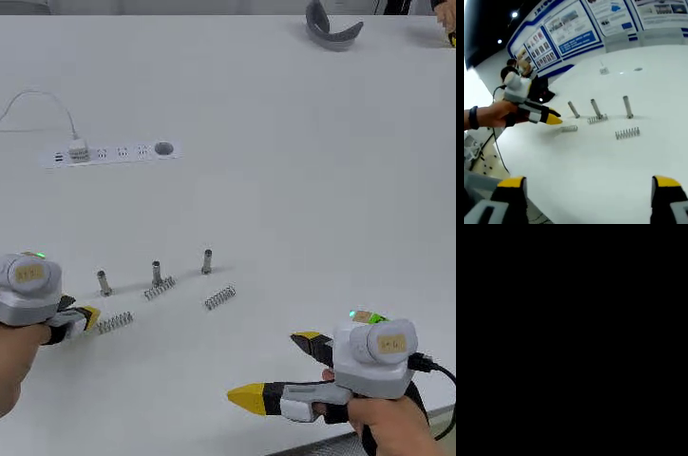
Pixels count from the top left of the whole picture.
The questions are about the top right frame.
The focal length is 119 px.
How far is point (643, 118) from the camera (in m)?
0.258
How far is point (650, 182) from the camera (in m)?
0.152
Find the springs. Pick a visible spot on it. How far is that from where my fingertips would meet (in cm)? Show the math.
Where the fingertips would meet: at (593, 176), depth ≈ 12.5 cm
Springs: at (627, 132), depth ≈ 23.5 cm
Ahead = object depth - fingertip depth = 23.5 - 12.5 = 11.0 cm
Right of the fingertips ≈ 7.3 cm
Down from the fingertips ≈ -4.0 cm
Distance = √(ahead² + right² + down²) = √(11.0² + 7.3² + (-4.0)²) = 13.8 cm
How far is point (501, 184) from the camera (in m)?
0.073
